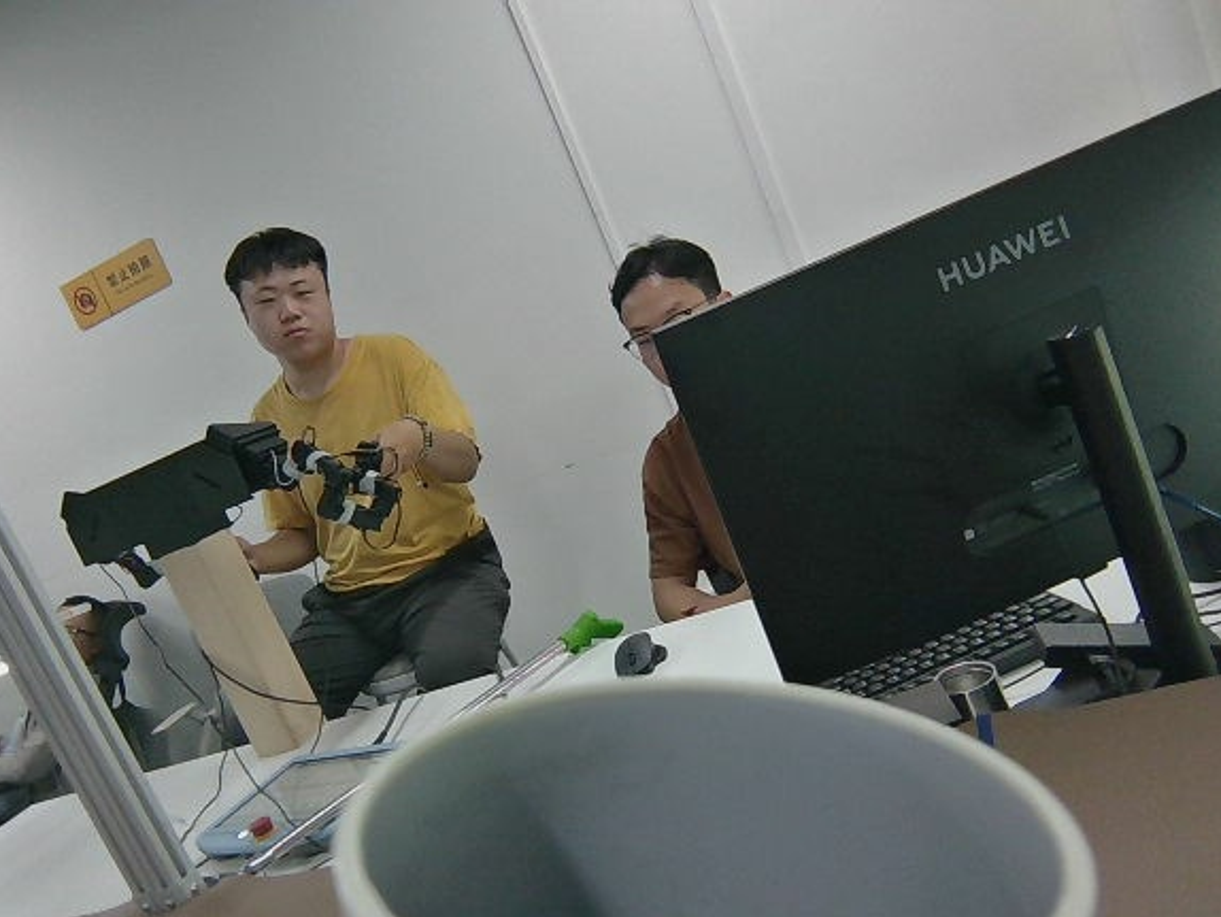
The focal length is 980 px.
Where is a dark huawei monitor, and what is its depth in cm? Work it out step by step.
Location: (979, 426)
Opposite edges: (958, 203), (1110, 559)
Apparent size = √((1110 − 958)² + (559 − 203)²) = 387 px
Actual size ≈ 31.7 cm
Depth = focal length × actual size ÷ apparent size = 980 × 31.7 ÷ 387 = 80.3 cm
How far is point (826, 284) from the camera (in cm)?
73.7
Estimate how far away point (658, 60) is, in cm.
244.8
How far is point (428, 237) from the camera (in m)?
2.74
